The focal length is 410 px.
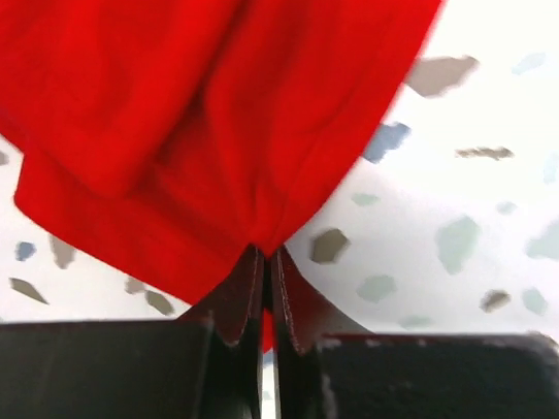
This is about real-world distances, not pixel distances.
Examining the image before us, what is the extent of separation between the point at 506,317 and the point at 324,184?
0.282 ft

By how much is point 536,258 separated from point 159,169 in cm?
13.3

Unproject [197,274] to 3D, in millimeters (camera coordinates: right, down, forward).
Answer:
(-31, 24, 152)

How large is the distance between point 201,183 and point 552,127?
11.2cm

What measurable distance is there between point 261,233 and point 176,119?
4.6 centimetres

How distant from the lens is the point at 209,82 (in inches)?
4.79

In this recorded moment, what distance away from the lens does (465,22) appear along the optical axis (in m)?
0.12

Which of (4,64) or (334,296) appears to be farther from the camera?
(334,296)

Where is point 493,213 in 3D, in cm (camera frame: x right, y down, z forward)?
(7.1, 0.1, 13.6)

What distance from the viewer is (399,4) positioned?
0.364ft

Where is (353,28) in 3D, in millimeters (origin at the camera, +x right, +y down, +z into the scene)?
(21, -51, 114)

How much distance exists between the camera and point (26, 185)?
146 millimetres

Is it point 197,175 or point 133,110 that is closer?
point 133,110

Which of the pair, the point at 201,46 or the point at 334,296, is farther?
the point at 334,296

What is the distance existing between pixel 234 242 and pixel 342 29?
0.08 m

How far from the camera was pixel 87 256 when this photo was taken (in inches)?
6.47

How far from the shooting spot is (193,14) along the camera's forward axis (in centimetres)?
10.9

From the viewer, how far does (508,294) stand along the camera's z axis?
5.76 inches

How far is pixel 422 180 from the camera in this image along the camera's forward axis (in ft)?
0.44

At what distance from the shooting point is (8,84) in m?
0.12

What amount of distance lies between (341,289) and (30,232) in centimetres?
12.8
